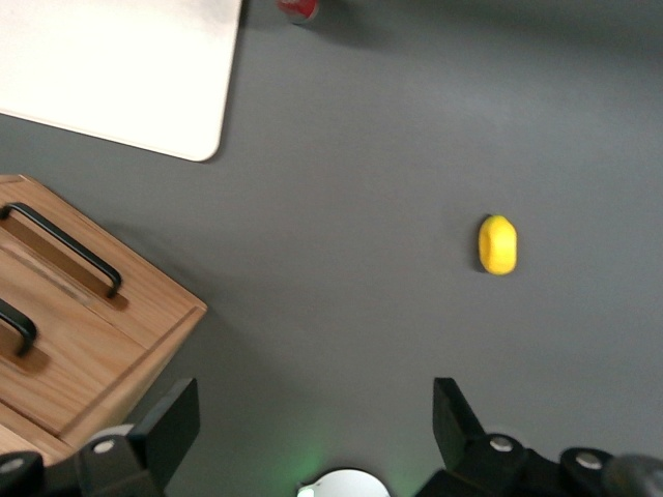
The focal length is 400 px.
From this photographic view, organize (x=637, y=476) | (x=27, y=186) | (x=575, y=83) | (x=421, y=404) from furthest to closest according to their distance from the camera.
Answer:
(x=421, y=404) → (x=27, y=186) → (x=575, y=83) → (x=637, y=476)

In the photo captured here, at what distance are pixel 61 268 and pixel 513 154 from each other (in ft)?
1.99

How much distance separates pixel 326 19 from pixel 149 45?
0.799 feet

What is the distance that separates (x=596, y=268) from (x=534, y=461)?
60.4 centimetres

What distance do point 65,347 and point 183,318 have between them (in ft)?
0.58

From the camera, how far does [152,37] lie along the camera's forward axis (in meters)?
0.54

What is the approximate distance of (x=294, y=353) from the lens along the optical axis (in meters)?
0.65

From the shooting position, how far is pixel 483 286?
60.7 centimetres

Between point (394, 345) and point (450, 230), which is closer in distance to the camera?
point (450, 230)

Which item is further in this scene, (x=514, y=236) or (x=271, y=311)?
(x=271, y=311)

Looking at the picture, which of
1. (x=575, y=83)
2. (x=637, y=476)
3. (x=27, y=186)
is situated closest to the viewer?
(x=637, y=476)

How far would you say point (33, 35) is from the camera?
1.781 feet

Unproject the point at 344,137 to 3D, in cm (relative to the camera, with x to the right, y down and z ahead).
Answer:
(1.2, -15.7, 55.9)

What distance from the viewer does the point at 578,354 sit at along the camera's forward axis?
63.0 cm

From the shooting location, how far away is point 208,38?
0.53 meters

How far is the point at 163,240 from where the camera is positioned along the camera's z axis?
609mm

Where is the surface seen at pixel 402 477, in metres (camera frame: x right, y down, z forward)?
(0.118, 0.407, 0.704)

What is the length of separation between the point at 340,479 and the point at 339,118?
0.60 metres

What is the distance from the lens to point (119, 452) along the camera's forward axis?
0.09 metres

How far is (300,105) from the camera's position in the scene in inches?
21.68

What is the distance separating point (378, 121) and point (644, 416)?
64.8 cm

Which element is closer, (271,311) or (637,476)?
(637,476)

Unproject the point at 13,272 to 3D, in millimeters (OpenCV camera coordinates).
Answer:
(-354, 26, 435)
